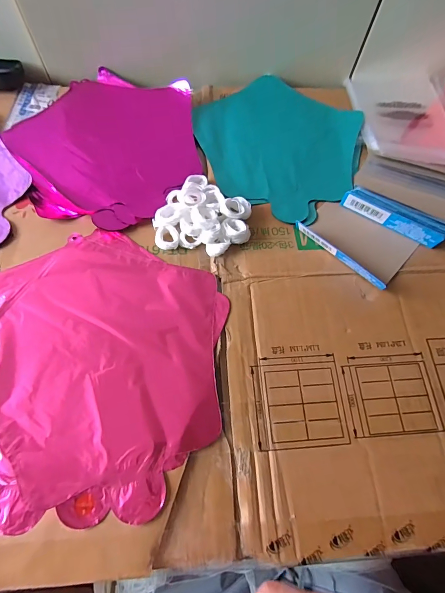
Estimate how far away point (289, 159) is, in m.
0.43
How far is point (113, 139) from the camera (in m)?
0.41
